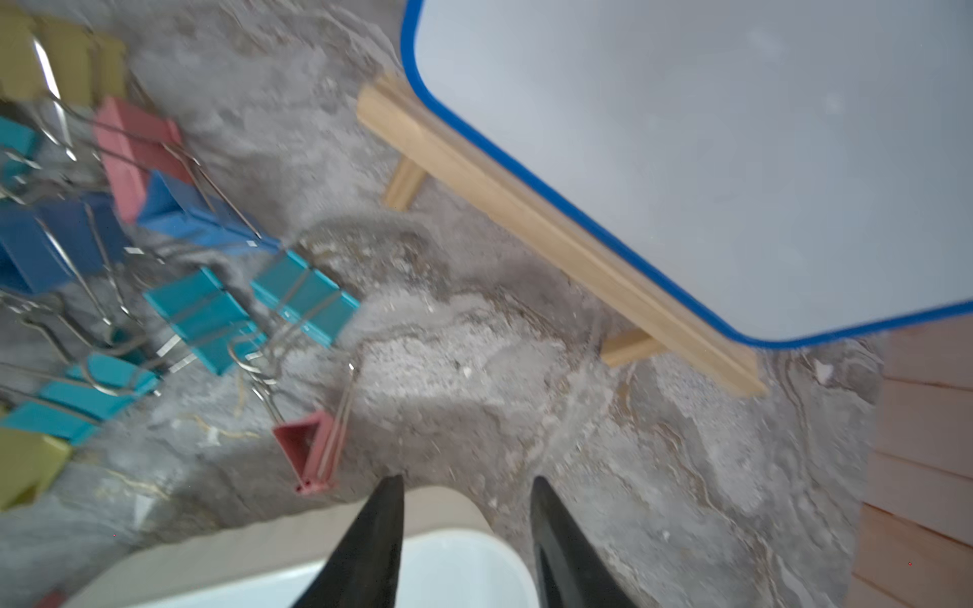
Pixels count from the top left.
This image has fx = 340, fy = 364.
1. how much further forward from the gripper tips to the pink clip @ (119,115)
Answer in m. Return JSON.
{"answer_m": 0.121}
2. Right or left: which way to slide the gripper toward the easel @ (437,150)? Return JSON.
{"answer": "left"}
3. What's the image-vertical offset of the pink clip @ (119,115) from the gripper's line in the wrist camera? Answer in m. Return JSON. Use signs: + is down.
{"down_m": -0.089}
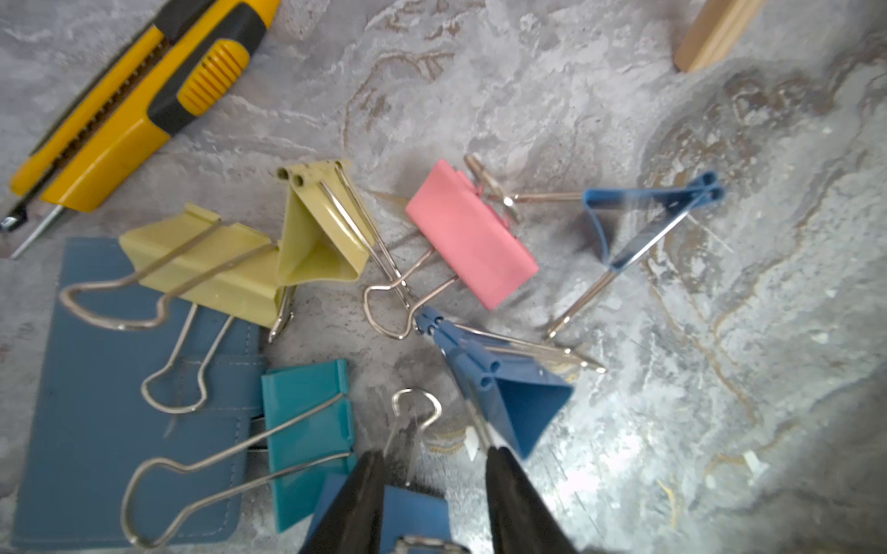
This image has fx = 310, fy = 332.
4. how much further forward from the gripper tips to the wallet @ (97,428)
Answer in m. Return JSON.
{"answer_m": 0.015}
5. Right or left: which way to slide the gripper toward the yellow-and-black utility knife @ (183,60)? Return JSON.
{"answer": "left"}
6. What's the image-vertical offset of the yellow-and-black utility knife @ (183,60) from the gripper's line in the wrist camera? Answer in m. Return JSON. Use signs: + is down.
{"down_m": -0.107}
